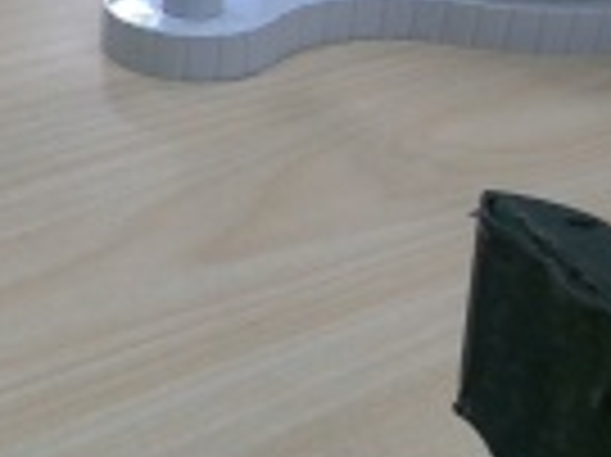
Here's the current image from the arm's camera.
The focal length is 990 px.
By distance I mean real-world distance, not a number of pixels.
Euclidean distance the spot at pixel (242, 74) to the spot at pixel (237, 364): 12.9 cm
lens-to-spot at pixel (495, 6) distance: 33.4 cm
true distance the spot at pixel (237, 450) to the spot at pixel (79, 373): 3.4 cm
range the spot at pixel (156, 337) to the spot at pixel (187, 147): 7.9 cm
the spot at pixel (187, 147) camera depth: 26.3 cm
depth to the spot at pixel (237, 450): 17.5 cm
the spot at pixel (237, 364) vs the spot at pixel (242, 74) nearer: the spot at pixel (237, 364)
